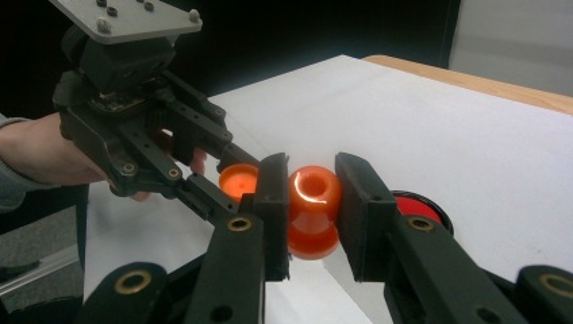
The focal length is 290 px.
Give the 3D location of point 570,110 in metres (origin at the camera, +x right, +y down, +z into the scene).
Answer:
(0.359, -0.066, 0.366)

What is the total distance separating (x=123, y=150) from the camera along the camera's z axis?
0.510 ft

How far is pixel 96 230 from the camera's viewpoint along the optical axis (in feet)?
0.904

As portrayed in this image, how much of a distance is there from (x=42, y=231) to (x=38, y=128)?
1.401 m

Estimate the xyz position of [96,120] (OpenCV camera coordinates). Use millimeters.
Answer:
(-102, -23, 157)

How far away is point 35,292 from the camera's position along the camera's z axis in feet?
3.305

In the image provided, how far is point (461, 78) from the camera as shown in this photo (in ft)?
1.589

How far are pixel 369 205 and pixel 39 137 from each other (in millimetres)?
219

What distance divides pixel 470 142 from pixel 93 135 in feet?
1.097

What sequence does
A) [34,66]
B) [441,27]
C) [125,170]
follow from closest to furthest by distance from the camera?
[125,170], [34,66], [441,27]

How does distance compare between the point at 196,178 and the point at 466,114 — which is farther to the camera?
the point at 466,114

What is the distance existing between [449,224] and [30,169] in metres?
0.303

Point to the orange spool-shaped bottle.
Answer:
[312, 209]

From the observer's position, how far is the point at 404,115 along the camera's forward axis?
1.226 ft

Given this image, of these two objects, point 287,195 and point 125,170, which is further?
point 125,170

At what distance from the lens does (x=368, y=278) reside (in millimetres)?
79

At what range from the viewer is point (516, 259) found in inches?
7.61

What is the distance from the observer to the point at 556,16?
125.6 cm
